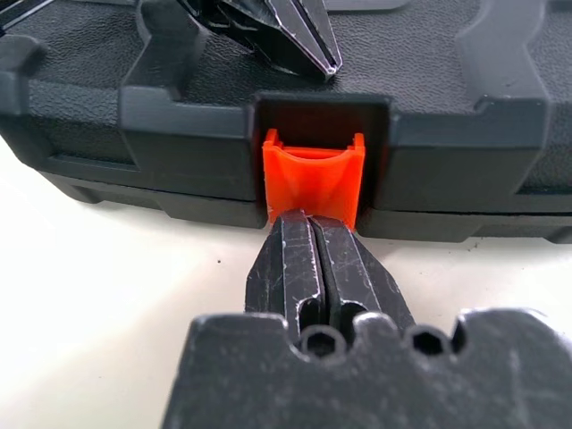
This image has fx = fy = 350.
distance camera the spot at pixel column 467, row 391
About 4 cm from the camera.
Give an estimate of the distance between the spot at pixel column 467, row 391 and the spot at pixel column 125, row 219.
Roughly 14 cm.
Roughly how much farther back than the spot at pixel column 396, row 98 is the spot at pixel column 125, row 219?
By about 6 cm.
I'm trying to tell which is farther from the camera, the spot at pixel column 226, row 383 or the spot at pixel column 467, row 223.
The spot at pixel column 467, row 223 is deeper.
